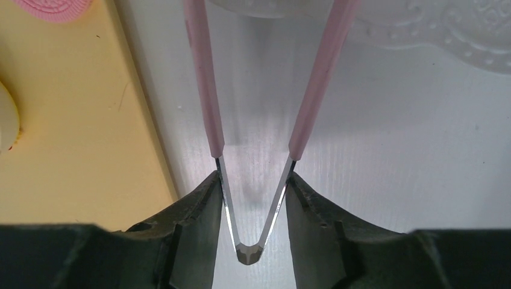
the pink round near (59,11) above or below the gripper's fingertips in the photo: Above.
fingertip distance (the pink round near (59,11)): 13 centimeters.
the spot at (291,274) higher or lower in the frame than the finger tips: Lower.
